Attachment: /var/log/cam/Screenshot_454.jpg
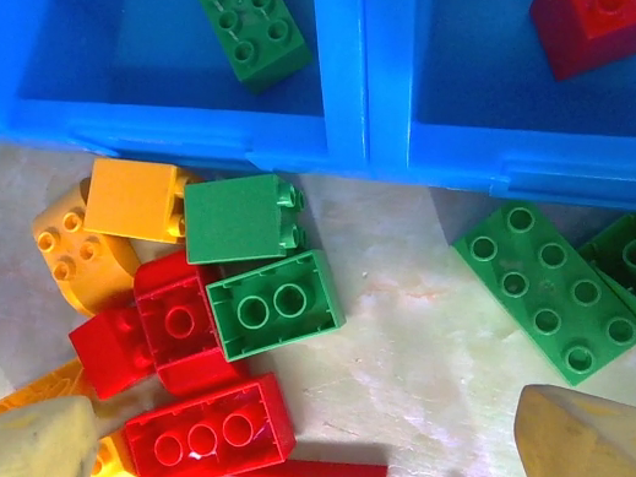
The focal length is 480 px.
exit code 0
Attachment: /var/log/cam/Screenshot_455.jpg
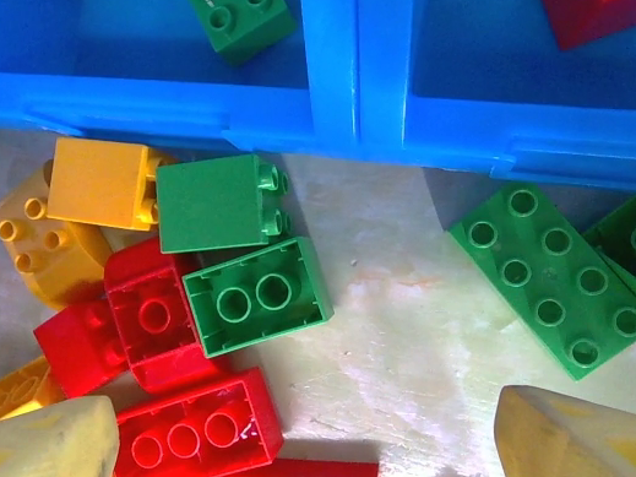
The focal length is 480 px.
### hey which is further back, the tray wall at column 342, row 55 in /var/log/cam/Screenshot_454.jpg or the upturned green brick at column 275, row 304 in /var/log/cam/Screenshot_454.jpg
the upturned green brick

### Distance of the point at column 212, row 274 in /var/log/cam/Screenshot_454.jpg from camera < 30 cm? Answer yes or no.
yes

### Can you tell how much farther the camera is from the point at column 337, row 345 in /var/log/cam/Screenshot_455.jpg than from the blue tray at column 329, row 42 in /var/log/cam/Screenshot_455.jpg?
~8.4 cm

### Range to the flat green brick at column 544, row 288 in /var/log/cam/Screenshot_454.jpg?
~17.0 cm

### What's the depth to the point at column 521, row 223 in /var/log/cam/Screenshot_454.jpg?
~17.3 cm

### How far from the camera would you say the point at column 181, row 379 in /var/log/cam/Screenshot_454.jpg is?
~19.7 cm

